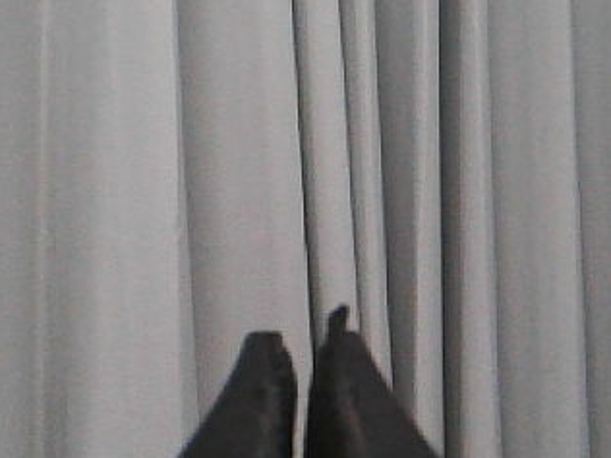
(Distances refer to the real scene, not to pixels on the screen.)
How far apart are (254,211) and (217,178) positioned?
0.04m

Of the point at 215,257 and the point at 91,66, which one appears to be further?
the point at 215,257

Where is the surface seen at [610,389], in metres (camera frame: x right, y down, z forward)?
(0.325, 0.169, 1.047)

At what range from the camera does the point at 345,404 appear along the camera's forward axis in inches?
3.73

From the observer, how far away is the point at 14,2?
0.72 metres

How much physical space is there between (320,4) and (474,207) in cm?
25.5

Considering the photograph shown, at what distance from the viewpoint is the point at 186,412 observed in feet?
2.42

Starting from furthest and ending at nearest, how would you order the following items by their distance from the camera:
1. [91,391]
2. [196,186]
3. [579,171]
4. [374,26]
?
[579,171], [374,26], [196,186], [91,391]

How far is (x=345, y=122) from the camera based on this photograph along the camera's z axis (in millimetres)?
863

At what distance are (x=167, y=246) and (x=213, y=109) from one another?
14.4 centimetres

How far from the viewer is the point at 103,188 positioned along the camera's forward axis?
732 millimetres

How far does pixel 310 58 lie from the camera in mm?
843

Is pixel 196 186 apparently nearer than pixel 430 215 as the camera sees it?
Yes

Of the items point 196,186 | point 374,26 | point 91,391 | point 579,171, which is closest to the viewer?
point 91,391

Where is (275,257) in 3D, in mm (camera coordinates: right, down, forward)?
(-26, 25, 828)

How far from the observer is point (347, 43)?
0.88m

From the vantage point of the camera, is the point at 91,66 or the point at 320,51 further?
the point at 320,51

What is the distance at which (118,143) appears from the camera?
73.6 cm

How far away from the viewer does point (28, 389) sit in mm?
721

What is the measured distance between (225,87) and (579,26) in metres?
0.47

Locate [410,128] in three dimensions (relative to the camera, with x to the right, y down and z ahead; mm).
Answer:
(102, -97, 916)

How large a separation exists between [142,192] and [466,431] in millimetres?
405

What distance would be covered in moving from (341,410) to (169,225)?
25.68 inches
